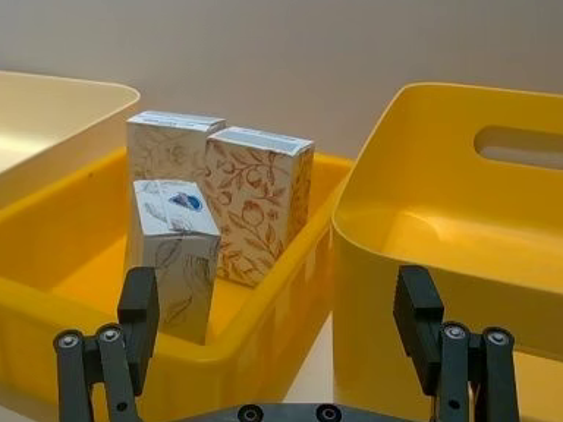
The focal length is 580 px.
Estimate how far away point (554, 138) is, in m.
0.446
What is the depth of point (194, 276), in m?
0.261
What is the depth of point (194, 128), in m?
0.388
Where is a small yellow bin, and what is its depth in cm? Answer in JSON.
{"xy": [554, 213], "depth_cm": 45.9}
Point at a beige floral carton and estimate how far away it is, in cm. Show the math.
Pixel: (258, 173)
Edges: (246, 283), (261, 133)
Size in the image = √((261 - 246)² + (283 - 133)²) = 151 px
Physical size ≈ 10.2 cm
Distance = focal length × physical size / size in the image = 580 × 10.2 / 151 = 39.2 cm
